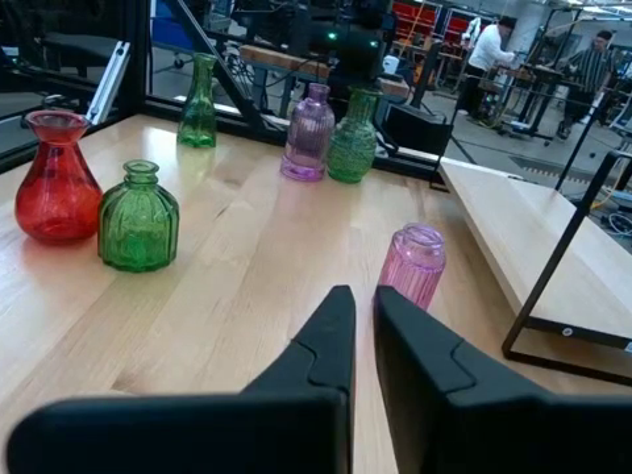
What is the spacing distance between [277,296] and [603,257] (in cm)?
37.3

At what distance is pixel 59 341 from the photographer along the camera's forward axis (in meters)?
0.27

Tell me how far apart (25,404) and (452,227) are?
1.593 feet

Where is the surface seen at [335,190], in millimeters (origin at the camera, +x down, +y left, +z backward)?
(-64, -26, -593)

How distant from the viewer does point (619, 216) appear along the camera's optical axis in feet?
10.60

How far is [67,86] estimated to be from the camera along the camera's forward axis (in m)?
0.74

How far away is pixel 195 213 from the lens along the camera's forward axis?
1.476ft

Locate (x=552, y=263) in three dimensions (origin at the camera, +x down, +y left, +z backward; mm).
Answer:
(20, -176, -318)

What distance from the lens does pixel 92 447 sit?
3.8 centimetres

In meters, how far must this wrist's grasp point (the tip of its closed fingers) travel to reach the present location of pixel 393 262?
0.23

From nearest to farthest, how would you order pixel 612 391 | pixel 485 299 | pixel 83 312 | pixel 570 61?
pixel 83 312 < pixel 612 391 < pixel 485 299 < pixel 570 61

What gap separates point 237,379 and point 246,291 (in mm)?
94

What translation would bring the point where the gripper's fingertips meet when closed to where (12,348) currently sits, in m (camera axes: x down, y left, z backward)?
(0.048, 0.192, -0.147)

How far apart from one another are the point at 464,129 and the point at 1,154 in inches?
142.25

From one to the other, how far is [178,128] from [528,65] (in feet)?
11.71

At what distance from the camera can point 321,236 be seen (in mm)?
466

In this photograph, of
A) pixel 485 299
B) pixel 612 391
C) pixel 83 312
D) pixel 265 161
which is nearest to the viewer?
pixel 83 312

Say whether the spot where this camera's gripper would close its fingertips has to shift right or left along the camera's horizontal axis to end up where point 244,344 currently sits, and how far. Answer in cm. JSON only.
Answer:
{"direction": "left", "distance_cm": 6.1}

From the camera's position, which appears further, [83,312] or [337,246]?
[337,246]

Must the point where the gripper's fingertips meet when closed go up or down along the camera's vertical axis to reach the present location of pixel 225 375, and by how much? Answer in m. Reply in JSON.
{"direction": "down", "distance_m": 0.069}

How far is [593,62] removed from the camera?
332.6 centimetres

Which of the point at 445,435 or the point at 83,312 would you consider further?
the point at 83,312

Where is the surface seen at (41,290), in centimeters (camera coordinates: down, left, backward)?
(3.8, 19.4, -30.4)

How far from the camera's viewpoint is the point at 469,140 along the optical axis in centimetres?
333.0

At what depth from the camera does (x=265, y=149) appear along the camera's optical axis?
68.8 cm

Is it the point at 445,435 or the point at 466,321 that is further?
the point at 466,321

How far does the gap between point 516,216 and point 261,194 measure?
31.7cm
